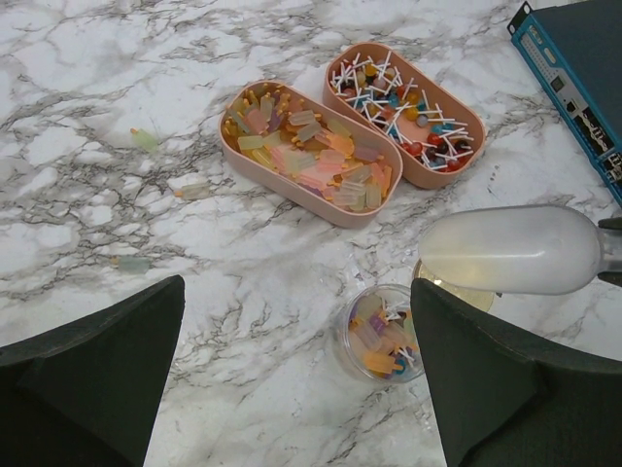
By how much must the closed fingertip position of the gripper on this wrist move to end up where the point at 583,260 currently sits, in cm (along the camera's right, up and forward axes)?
(16.3, 0.6, 7.0)

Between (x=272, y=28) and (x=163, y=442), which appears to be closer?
(x=163, y=442)

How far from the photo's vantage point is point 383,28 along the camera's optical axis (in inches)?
20.22

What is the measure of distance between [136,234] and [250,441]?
22.2 cm

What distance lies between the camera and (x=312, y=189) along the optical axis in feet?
1.316

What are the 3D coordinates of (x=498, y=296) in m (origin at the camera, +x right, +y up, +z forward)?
(0.196, -0.062, 0.404)

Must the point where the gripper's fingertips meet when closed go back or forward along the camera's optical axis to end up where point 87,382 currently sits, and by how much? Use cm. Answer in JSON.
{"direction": "back", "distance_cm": 6.4}

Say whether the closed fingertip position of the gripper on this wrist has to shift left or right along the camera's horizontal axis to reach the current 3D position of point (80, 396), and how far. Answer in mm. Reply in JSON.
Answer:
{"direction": "left", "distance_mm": 45}

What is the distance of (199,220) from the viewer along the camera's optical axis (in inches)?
15.37

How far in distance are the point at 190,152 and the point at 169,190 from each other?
0.164 feet

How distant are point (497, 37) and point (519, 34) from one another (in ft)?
0.093

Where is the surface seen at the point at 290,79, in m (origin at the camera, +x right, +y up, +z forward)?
(-0.030, 0.195, 0.465)

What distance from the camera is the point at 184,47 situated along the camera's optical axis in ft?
1.515

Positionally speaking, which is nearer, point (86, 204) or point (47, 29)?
point (86, 204)

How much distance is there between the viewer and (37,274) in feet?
1.158

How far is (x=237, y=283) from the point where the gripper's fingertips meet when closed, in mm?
236

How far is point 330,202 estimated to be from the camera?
0.387 metres

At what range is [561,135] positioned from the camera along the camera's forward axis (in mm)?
490

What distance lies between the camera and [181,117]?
429mm

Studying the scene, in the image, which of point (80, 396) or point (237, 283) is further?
point (237, 283)

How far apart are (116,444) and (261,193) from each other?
328 mm

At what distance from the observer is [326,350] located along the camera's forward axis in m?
0.363

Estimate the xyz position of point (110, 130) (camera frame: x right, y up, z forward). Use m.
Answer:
(-0.222, 0.117, 0.412)

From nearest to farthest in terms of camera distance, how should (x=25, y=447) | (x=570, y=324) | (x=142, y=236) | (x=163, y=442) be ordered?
(x=25, y=447) < (x=163, y=442) < (x=142, y=236) < (x=570, y=324)

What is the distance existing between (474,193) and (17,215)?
0.485 metres

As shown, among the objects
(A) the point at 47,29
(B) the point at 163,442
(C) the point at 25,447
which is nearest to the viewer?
(C) the point at 25,447

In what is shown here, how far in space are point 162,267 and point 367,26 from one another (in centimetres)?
40.9
